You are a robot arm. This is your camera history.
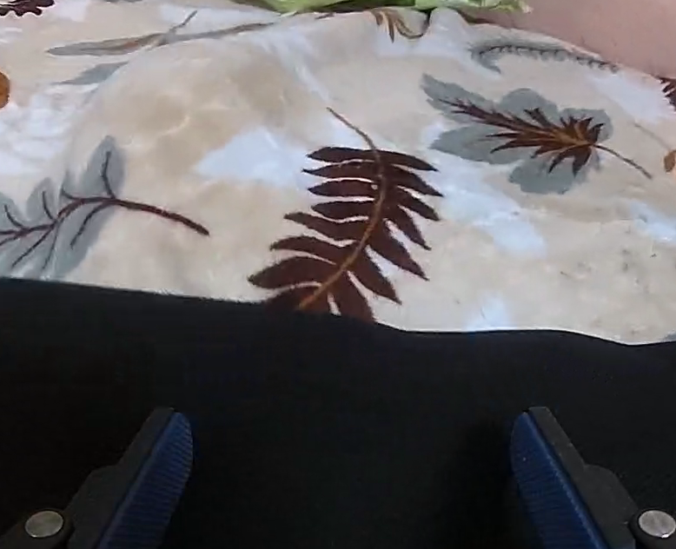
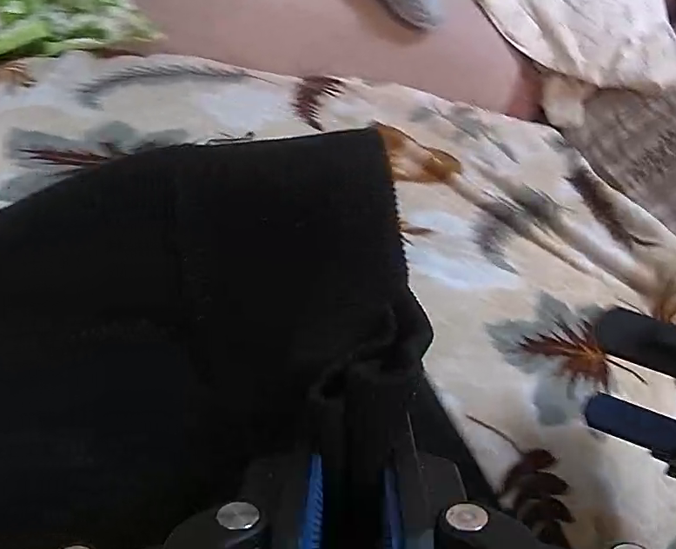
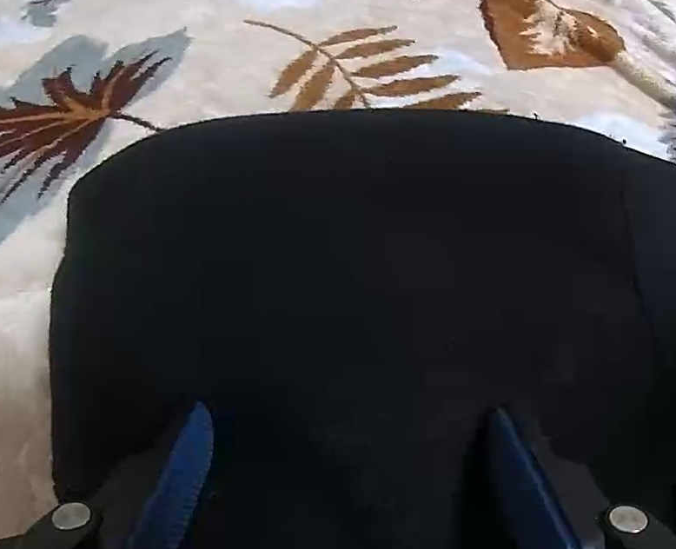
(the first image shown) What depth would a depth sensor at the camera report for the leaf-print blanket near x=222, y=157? About 191 mm.
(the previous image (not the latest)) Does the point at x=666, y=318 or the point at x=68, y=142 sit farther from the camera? The point at x=666, y=318.
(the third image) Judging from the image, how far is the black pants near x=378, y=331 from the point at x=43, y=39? About 240 mm.
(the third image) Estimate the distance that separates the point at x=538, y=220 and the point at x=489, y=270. About 23 mm.
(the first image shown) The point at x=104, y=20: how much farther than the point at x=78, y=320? About 207 mm.
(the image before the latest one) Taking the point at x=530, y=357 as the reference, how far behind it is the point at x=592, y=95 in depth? About 411 mm.
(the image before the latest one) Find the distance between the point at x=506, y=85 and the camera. About 765 mm.
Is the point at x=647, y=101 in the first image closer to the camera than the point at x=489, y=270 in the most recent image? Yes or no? No.
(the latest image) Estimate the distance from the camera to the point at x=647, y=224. About 147 mm.
